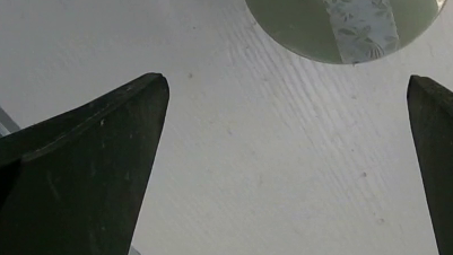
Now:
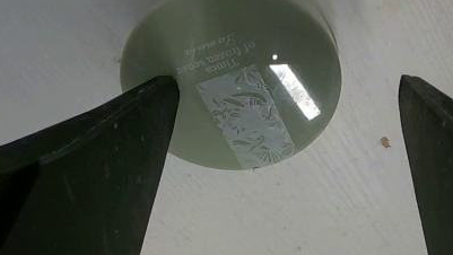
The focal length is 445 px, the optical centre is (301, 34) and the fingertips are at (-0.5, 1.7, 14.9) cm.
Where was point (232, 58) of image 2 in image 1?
out of view
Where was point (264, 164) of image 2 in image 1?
[365, 59]
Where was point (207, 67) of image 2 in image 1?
out of view
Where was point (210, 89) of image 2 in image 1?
out of view
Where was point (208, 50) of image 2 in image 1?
out of view
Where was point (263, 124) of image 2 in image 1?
[372, 13]
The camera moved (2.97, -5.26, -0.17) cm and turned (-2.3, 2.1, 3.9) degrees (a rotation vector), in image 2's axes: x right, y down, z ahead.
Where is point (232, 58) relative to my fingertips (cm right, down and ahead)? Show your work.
Same point in image 1: out of view, so can't triangulate
Depth ≈ 14.6 cm
Right of the camera = (x - centre x) · depth / focal length = (232 - 301) · 14.6 / 445 = -2.3 cm
Down from the camera = (y - centre y) · depth / focal length = (58 - 34) · 14.6 / 445 = 0.8 cm
From the fingertips = (right, down, depth) - fingertips = (-2.3, 0.8, 14.6) - (-0.5, 1.7, 14.9) = (-1.8, -0.9, -0.3) cm
Between the fingers? yes
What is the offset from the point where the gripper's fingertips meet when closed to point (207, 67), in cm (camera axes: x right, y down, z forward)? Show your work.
Same point in image 1: out of view, so can't triangulate
Depth ≈ 14.7 cm
Right of the camera = (x - centre x) · depth / focal length = (207 - 301) · 14.7 / 445 = -3.1 cm
Down from the camera = (y - centre y) · depth / focal length = (67 - 34) · 14.7 / 445 = 1.1 cm
From the fingertips = (right, down, depth) - fingertips = (-3.1, 1.1, 14.7) - (-0.5, 1.7, 14.9) = (-2.6, -0.6, -0.2) cm
Between the fingers? maybe
